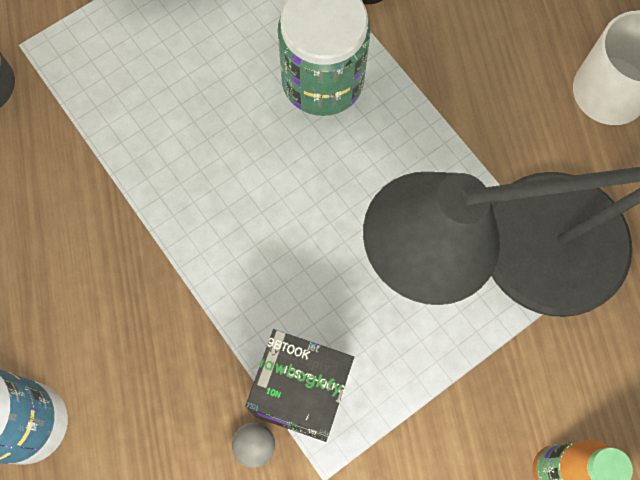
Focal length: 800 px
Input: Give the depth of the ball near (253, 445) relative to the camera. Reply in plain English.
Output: 715 millimetres from the camera.
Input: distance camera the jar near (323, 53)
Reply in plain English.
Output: Around 735 millimetres.
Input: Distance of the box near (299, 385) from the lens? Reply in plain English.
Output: The depth is 644 millimetres.
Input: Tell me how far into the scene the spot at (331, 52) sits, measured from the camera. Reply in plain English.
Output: 735 millimetres or so.
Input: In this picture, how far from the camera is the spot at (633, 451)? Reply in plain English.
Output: Maybe 754 millimetres.
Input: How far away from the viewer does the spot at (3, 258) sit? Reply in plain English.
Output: Approximately 803 millimetres.
